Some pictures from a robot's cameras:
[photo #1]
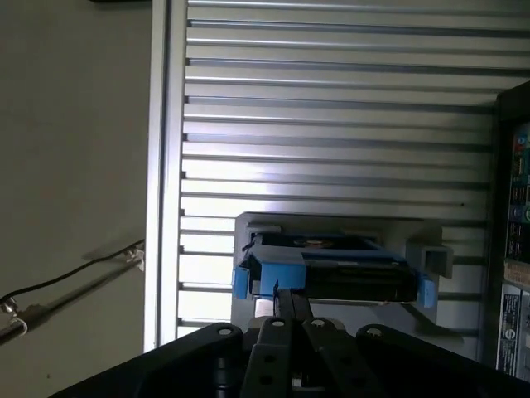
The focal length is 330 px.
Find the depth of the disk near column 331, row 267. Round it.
19 centimetres
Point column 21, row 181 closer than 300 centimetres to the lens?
yes
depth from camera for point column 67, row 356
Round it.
117 centimetres
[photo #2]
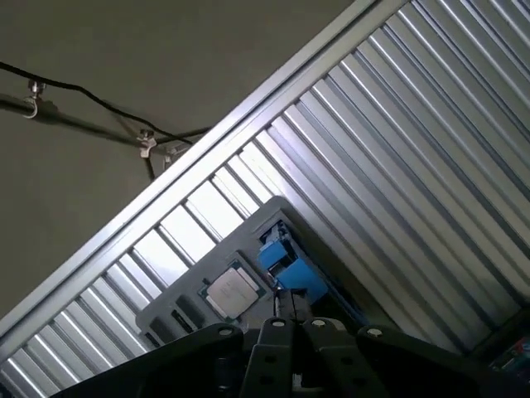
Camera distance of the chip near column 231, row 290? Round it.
33 centimetres
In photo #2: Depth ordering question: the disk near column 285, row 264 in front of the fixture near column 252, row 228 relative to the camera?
yes
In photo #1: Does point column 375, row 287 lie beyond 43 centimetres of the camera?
no
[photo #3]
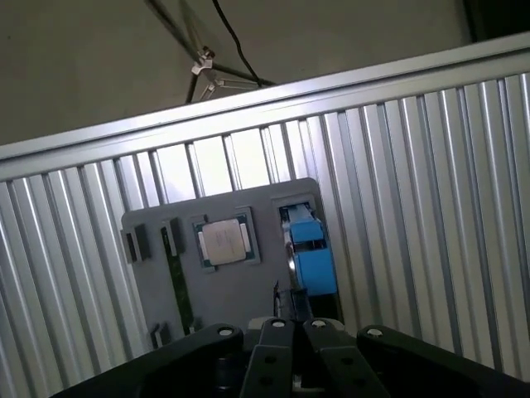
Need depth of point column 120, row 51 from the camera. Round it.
110 centimetres
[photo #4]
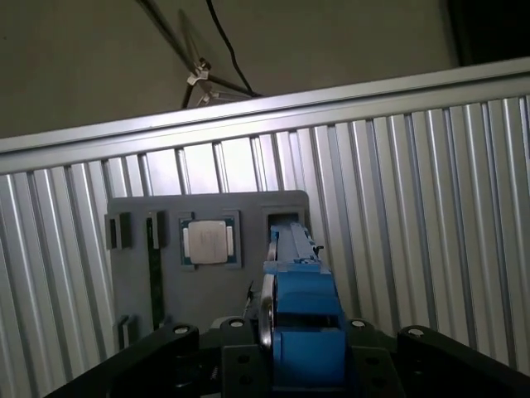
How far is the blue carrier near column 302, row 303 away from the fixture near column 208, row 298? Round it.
24 centimetres
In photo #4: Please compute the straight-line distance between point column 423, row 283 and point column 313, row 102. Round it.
22 centimetres
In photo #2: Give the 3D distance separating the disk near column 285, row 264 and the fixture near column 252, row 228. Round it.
14 centimetres
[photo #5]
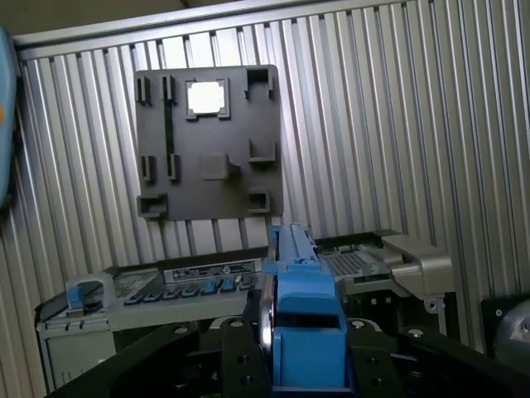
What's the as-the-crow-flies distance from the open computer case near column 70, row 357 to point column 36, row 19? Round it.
48 centimetres
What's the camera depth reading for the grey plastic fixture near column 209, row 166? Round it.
34 centimetres
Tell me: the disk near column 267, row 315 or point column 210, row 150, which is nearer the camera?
the disk near column 267, row 315
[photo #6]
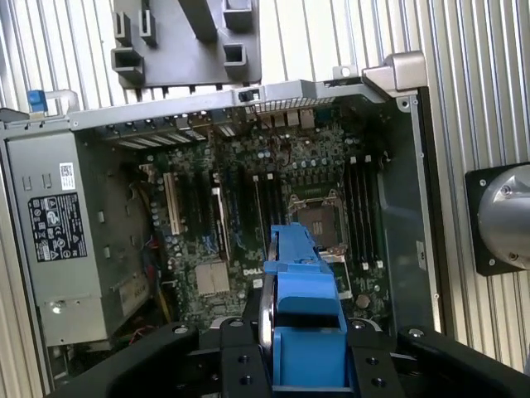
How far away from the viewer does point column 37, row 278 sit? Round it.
32 centimetres
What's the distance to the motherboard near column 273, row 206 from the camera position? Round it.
47 centimetres
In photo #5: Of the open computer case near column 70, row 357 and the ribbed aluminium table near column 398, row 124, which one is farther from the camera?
the ribbed aluminium table
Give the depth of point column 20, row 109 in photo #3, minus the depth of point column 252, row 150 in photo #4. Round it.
79 centimetres
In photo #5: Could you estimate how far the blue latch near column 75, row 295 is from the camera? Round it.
32 centimetres
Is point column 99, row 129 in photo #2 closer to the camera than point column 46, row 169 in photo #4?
no
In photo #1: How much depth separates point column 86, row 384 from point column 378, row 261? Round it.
14 centimetres
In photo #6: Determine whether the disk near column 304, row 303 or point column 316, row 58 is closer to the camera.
the disk near column 304, row 303
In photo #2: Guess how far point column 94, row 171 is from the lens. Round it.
113 centimetres
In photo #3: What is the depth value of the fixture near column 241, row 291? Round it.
34 centimetres
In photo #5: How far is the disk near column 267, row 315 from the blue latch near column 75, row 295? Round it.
28 centimetres
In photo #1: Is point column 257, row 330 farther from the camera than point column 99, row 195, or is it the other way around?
point column 99, row 195
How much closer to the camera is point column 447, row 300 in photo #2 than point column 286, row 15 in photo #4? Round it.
74 centimetres
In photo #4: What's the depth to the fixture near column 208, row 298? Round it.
34 centimetres
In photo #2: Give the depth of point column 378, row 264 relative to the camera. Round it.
34 centimetres
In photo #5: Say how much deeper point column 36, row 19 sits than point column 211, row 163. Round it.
15 centimetres
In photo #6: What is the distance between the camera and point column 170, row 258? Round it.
47 centimetres
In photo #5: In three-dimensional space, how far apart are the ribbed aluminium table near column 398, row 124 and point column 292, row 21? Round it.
21 centimetres
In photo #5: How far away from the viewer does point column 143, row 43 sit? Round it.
47 centimetres
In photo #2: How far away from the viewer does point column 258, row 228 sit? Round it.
34 centimetres
